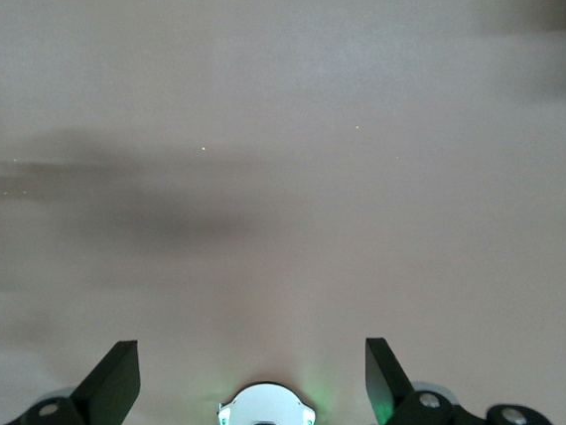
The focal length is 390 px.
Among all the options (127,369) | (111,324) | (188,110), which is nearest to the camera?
(127,369)

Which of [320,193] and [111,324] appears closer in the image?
[320,193]

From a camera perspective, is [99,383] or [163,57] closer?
[99,383]

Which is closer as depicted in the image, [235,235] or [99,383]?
[99,383]

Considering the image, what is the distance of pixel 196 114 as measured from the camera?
0.599 meters

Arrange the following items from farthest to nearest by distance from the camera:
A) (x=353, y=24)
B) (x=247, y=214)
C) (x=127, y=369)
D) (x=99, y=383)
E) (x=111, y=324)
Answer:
(x=111, y=324) → (x=247, y=214) → (x=353, y=24) → (x=127, y=369) → (x=99, y=383)

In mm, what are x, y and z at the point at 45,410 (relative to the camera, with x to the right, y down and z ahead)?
(-64, 53, 102)

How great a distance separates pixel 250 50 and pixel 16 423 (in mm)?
556

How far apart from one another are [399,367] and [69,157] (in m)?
0.644

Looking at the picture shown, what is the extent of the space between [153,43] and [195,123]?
0.433ft

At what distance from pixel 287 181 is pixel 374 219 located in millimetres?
161

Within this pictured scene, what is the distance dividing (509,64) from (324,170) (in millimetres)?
319

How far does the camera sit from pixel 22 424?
0.100 meters

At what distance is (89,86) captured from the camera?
1.928ft

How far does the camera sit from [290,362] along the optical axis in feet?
2.405

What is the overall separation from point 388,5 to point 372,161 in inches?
9.01

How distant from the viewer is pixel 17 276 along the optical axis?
68.6 cm

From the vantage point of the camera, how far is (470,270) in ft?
2.207

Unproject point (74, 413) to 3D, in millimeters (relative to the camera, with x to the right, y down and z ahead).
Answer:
(-56, 54, 103)

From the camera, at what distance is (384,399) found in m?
0.125

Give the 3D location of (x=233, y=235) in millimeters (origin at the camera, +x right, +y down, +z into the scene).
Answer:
(-84, 40, 658)

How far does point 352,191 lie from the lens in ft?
2.076

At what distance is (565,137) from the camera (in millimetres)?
603
